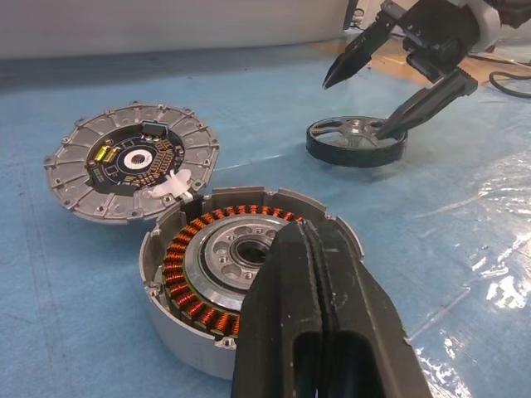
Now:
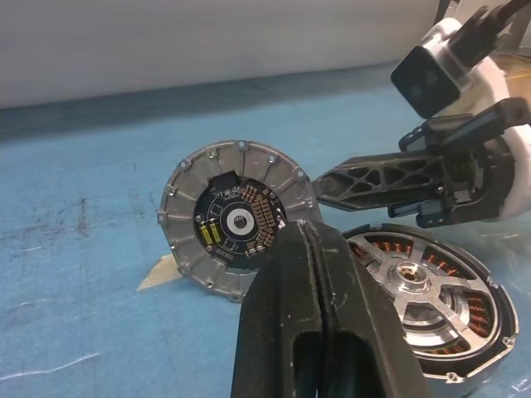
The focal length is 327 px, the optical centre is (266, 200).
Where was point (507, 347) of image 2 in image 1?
hidden
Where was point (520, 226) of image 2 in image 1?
[401, 198]
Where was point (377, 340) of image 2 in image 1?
on the gripper
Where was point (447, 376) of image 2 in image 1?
hidden
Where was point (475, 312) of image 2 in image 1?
hidden
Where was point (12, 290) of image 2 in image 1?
out of view
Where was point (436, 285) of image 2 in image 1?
hidden
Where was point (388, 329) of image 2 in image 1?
on the gripper
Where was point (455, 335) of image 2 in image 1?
hidden
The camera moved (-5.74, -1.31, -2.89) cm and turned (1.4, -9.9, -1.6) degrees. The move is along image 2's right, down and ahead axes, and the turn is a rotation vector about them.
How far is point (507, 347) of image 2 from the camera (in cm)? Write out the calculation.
In image 1: hidden, so can't triangulate
Estimated depth ≈ 13.8 cm
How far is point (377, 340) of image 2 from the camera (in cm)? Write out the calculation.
In image 1: it moves with the camera, so can't triangulate
Estimated depth ≈ 5.7 cm
